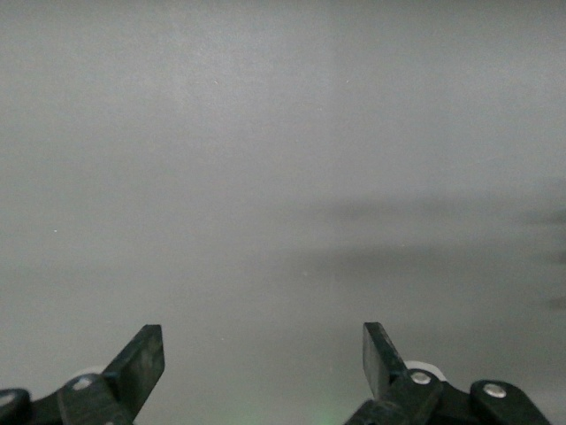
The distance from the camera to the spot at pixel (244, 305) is 56 centimetres.
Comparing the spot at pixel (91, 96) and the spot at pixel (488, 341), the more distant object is the spot at pixel (488, 341).
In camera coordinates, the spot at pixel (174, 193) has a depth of 51 centimetres.
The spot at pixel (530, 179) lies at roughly 50 centimetres from the camera.
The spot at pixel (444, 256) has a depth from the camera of 53 centimetres.
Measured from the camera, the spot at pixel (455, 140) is 48 centimetres away.
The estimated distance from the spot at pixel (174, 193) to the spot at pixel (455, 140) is 42 centimetres.
